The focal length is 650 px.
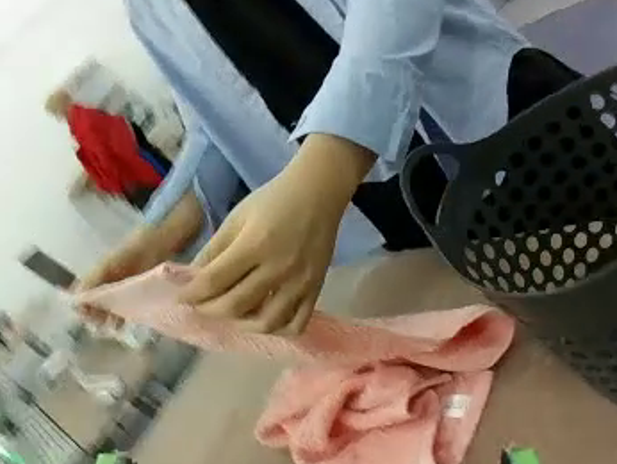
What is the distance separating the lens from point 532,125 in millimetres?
542

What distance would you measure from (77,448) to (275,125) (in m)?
1.586

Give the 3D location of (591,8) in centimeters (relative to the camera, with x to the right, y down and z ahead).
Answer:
(147.9, -119.4, 304.5)

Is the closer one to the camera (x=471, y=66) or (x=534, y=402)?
(x=534, y=402)

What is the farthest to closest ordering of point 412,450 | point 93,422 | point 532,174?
point 93,422 → point 412,450 → point 532,174

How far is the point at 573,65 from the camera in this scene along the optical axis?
280.0cm

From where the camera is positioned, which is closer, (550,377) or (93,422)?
(550,377)

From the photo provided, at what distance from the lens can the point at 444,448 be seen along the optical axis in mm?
616

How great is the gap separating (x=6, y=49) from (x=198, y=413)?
361.6 centimetres

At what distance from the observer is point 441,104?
683 mm

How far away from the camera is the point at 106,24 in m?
4.214

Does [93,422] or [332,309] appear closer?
[332,309]

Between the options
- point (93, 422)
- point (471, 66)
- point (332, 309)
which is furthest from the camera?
point (93, 422)

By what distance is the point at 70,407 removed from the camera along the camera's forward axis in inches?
88.55

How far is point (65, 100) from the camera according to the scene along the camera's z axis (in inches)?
145.56

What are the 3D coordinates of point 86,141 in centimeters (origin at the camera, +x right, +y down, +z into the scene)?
(-127.7, -53.2, 356.2)

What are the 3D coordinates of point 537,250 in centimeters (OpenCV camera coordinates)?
(20.6, 1.5, 55.8)

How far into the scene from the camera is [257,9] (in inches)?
29.16

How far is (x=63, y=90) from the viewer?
379.1 cm

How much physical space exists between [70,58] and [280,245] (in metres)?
4.103

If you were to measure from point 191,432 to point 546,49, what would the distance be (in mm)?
2805

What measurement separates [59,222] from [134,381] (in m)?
2.423

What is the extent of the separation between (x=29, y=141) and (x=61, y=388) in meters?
2.069
